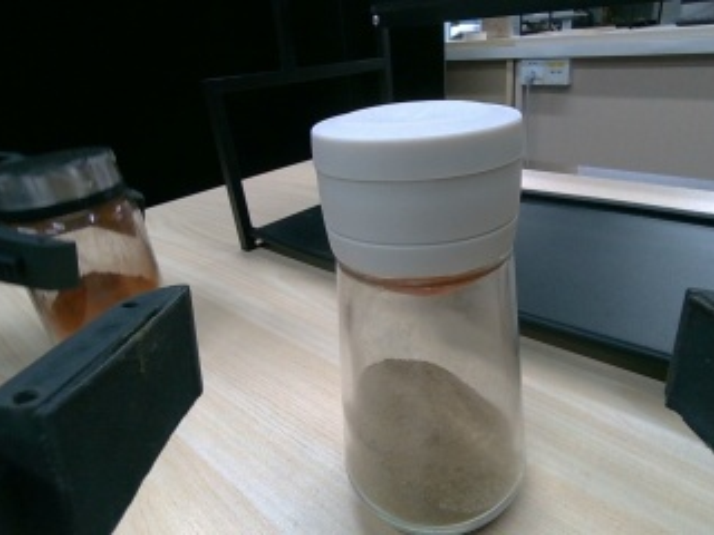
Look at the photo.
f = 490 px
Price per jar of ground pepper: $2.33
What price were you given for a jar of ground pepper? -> The price I was given is $2.33 per jar.
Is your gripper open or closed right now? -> My gripper is open.
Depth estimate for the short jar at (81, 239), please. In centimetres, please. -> 24.8
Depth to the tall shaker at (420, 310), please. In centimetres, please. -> 13.5
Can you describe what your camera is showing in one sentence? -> A clear jar with a white lid, partly filled with brownish-grey powder, stands on a light wooden table between my dark gripper jaws, with another jar of reddish-orange contents to the left and black frames behind.
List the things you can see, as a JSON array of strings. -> ["clear jar with white lid and brownish-grey powder", "jar with dark lid and reddish-orange contents", "light wooden table", "black frame", "dark grey panel", "wall socket with a plug", "gripper jaws"]
